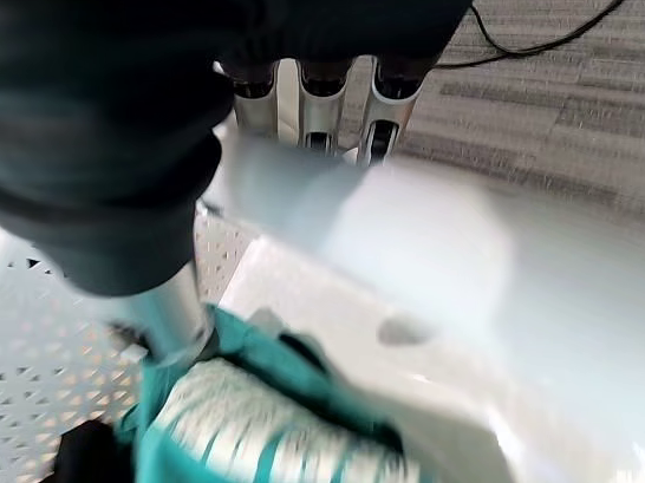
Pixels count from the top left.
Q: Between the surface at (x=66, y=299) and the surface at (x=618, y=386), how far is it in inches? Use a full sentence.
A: Measured in 3D, the distance from the surface at (x=618, y=386) to the surface at (x=66, y=299) is 8 inches.
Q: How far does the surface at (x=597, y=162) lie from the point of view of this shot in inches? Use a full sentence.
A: The distance from the camera to the surface at (x=597, y=162) is 20 inches.
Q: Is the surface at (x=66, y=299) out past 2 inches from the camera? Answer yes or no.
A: yes
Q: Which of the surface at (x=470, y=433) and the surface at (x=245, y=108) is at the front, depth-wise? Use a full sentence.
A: Of the surface at (x=470, y=433) and the surface at (x=245, y=108), the camera is closer to the surface at (x=245, y=108).
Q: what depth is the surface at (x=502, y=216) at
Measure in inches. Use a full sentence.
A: The distance from the camera to the surface at (x=502, y=216) is 5 inches.
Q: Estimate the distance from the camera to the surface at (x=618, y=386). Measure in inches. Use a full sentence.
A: The distance from the camera to the surface at (x=618, y=386) is 5 inches.
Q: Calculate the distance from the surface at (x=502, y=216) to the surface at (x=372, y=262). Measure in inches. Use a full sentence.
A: The surface at (x=502, y=216) and the surface at (x=372, y=262) sit about 2 inches from each other.
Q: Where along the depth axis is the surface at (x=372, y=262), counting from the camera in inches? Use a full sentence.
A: The camera depth at the surface at (x=372, y=262) is 5 inches.
